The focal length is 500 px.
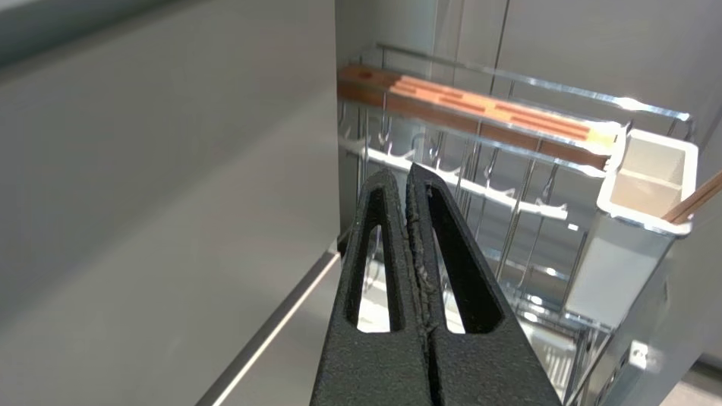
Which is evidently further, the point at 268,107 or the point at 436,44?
the point at 436,44

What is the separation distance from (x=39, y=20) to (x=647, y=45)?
0.69 metres

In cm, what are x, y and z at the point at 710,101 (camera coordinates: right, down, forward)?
(46.9, -13.6, 65.7)

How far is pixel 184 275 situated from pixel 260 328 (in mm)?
173

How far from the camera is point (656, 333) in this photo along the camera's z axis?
1.735ft

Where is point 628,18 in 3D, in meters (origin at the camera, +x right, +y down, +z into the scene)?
(0.352, -0.243, 0.646)

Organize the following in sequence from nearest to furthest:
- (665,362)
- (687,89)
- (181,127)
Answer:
(181,127), (665,362), (687,89)

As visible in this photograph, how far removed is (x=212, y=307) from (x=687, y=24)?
0.66 m

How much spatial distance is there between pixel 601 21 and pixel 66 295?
69.3 centimetres

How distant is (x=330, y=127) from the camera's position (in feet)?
1.65

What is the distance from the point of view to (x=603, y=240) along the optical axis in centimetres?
47.5

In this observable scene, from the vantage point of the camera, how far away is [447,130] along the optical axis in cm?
61.4

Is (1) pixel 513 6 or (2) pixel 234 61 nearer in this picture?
(2) pixel 234 61

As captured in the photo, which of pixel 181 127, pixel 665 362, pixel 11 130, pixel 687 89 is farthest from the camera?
pixel 687 89

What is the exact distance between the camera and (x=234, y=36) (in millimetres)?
331

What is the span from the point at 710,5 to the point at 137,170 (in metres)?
0.68

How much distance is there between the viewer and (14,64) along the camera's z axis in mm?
218

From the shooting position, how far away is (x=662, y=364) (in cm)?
47.7

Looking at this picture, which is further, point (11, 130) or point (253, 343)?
point (253, 343)

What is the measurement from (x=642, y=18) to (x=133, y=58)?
63.7cm

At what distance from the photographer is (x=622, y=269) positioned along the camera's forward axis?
48.4 centimetres

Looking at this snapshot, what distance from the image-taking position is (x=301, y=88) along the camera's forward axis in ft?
1.40

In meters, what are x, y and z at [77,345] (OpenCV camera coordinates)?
(-0.174, 0.088, 0.297)
